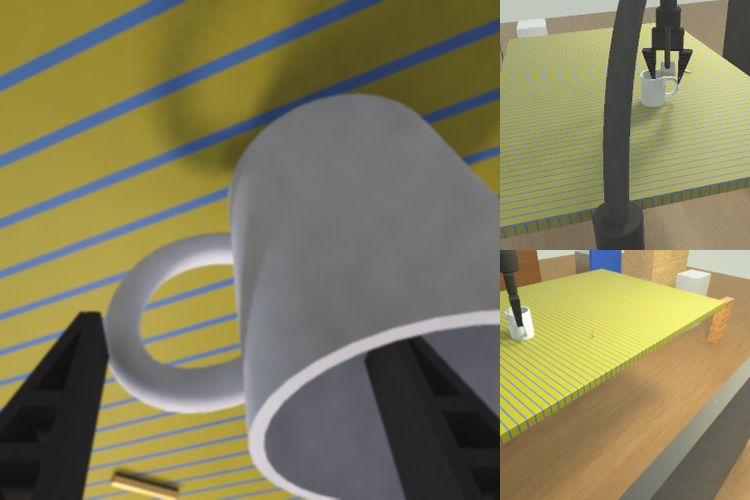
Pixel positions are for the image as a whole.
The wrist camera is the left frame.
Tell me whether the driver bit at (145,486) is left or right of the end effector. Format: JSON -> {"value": "left"}
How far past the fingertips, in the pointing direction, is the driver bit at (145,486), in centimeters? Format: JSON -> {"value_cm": 5.6}
